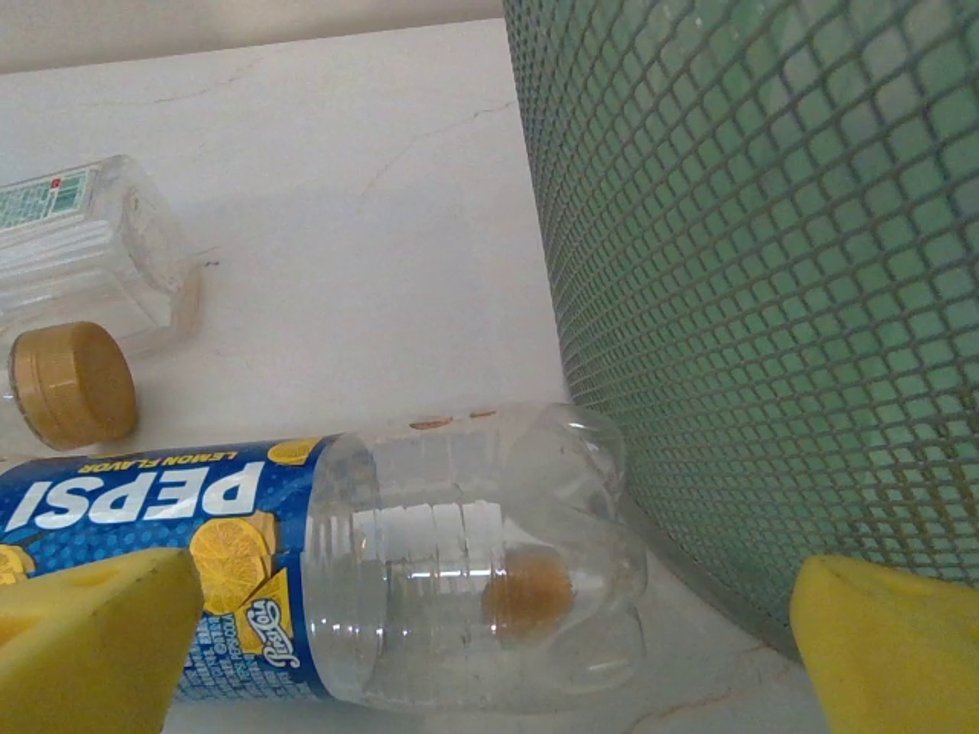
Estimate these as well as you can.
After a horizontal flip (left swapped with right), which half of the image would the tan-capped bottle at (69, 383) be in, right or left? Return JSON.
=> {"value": "right"}
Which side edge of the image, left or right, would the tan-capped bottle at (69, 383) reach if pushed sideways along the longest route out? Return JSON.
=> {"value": "right"}
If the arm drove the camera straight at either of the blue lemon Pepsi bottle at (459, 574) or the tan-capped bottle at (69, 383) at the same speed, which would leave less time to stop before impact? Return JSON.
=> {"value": "the blue lemon Pepsi bottle"}
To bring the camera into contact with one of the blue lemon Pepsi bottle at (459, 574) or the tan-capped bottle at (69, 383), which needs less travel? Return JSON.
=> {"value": "the blue lemon Pepsi bottle"}
